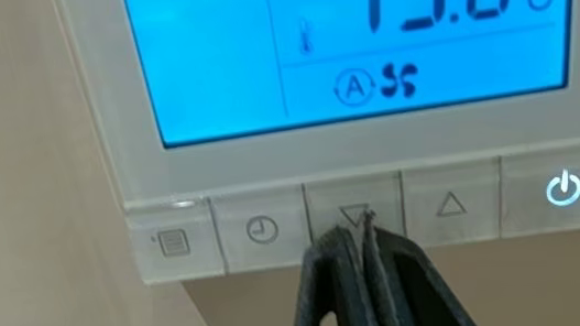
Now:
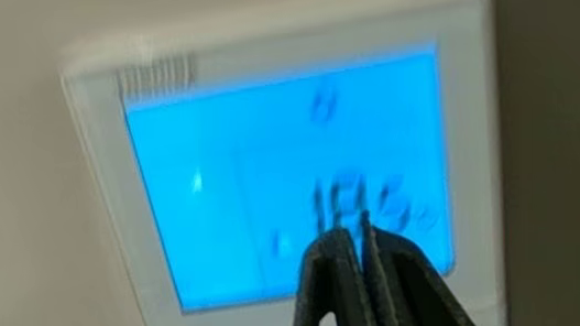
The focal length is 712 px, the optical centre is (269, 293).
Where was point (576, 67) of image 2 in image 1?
out of view
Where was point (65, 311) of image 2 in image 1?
[0, 164]
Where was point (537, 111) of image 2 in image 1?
out of view
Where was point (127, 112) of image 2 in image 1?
out of view
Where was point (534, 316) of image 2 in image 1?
out of view
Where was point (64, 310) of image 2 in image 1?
out of view
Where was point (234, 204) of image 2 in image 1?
out of view
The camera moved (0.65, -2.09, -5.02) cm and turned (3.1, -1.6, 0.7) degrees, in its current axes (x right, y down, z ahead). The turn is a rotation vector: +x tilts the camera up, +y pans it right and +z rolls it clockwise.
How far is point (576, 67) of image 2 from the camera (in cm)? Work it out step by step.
Same point in image 1: out of view, so can't triangulate
Estimated depth ≈ 13.6 cm
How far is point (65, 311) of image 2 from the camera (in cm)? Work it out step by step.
Same point in image 1: (0, 164)
Lens distortion: small
Without the rotation = (0, 164) rotated by (-3.1, 1.6, -0.7) degrees = (23, 208)
Parallax in y = 208 − 311 = -103 px
Pixels from centre = 208 − 293 = -85 px
Depth = (focal length × move down − pixels from centre × move ahead) ÷ parallax = (712 × (-2.09) − (-85) × (-5.02)) ÷ (-103) = (-1488.08 − 426.7) ÷ (-103) = -1914.78 ÷ (-103) = 18.6 cm
